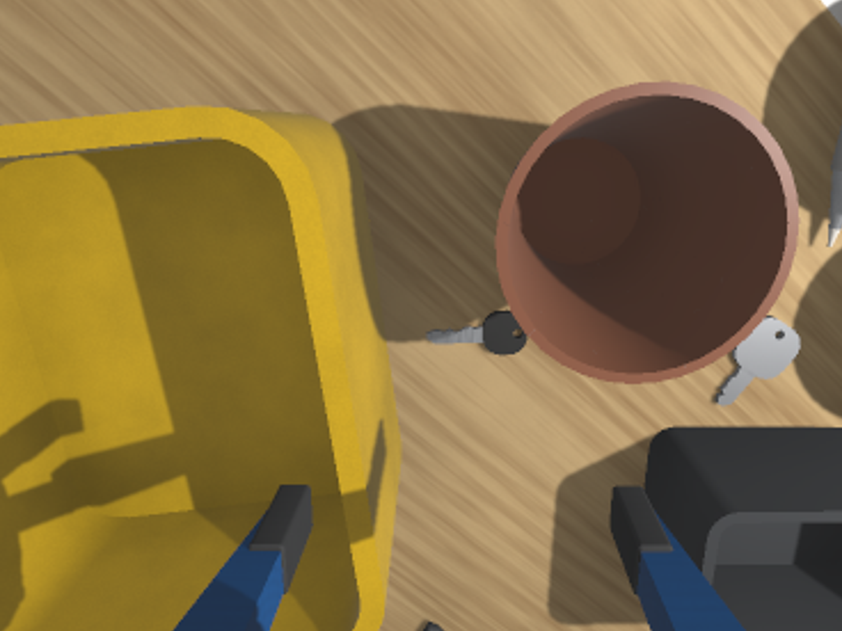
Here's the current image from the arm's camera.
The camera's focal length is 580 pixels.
<question>how far up or down should you move the gripper, in its own frame, to line up on the bin at (824, 572)?
Options: up 11.3 cm | down 11.3 cm</question>
<answer>down 11.3 cm</answer>
<question>Determine the axial distance between the fingertips and the bin at (824, 572).
Options: 6.6 cm | 10.8 cm | 2.4 cm | 4.0 cm</question>
<answer>10.8 cm</answer>
<question>Relative to where the hand is now, is the key at (760, 357) left or right?
Options: left | right</question>
<answer>right</answer>
<question>If the gripper were to line up with the bin at (824, 572), would it shift left or right?
Options: left | right</question>
<answer>right</answer>
<question>Where is the cup at (646, 232) left-right relative to the gripper fingers, and how far?
Options: left 6.8 cm | right 6.8 cm</question>
<answer>right 6.8 cm</answer>
